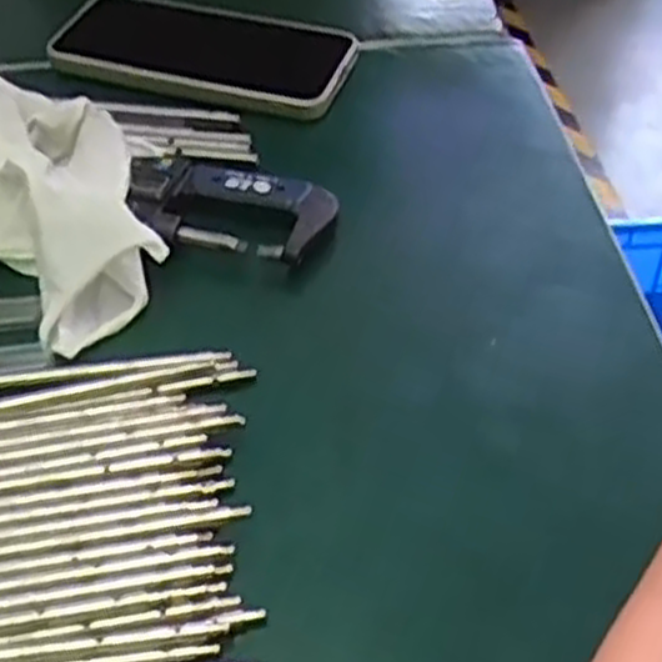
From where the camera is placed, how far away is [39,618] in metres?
0.291

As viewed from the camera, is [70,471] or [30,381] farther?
[30,381]

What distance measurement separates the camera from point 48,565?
0.305 meters

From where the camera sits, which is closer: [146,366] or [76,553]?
[76,553]

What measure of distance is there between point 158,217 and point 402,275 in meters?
0.108

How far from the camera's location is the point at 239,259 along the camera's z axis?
1.373 feet

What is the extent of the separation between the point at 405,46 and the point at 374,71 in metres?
0.031

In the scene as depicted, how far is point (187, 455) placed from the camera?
1.101ft

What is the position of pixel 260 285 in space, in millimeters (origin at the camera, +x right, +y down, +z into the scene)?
(-30, -19, 422)

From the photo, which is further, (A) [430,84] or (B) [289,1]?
(B) [289,1]

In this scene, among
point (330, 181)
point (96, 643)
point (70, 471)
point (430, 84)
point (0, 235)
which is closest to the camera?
point (96, 643)

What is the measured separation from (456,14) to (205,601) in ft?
1.240

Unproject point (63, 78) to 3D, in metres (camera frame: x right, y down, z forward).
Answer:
(-0.134, -0.126, 0.509)

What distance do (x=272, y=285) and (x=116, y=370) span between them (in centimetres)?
8.3

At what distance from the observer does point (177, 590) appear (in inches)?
11.84

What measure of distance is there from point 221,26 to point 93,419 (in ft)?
0.882

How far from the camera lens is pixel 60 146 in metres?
0.443

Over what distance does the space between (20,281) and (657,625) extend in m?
0.284

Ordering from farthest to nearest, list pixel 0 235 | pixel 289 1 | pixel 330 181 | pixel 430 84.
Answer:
pixel 289 1 > pixel 430 84 > pixel 330 181 > pixel 0 235

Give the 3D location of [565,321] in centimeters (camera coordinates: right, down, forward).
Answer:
(9.4, -0.4, 39.9)

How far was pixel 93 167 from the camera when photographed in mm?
418

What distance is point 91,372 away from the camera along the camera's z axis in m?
0.369

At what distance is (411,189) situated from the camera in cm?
48.2
